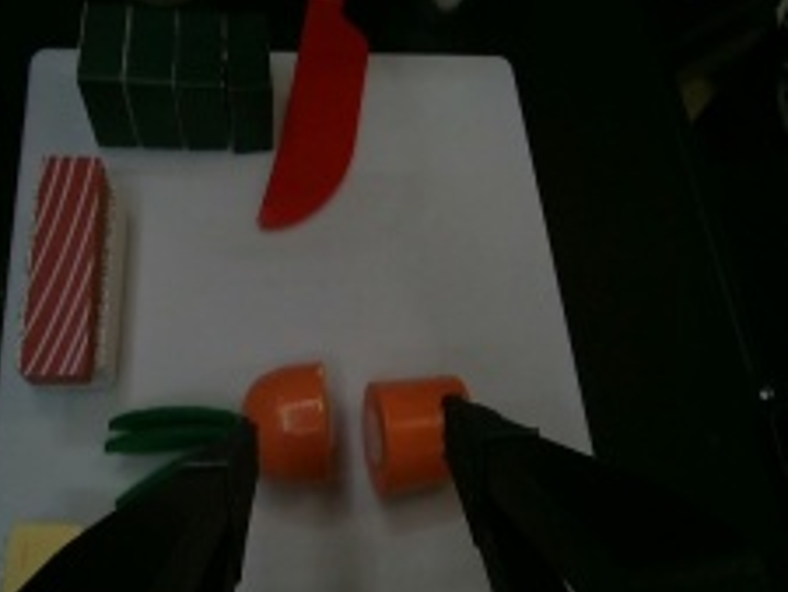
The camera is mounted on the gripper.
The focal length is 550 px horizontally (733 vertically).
Suppose wrapping paper unrolled sideways across the frame reached the red striped block seen at 68,257 first and the red knife seen at 316,148 second. Which edge, left or right, did it start at?
left

Suppose the red knife seen at 316,148 leans over sideways onto the red striped block seen at 68,257. Which side of the red knife seen at 316,148 should be propped, left or right, camera's view?
left

Reading the picture downward from its upper edge, which comes last, the red knife seen at 316,148 or the red striped block seen at 68,257?
the red striped block

Sweeping upward from the bottom border of the picture, would the red knife seen at 316,148 be reached after the red striped block seen at 68,257?
yes

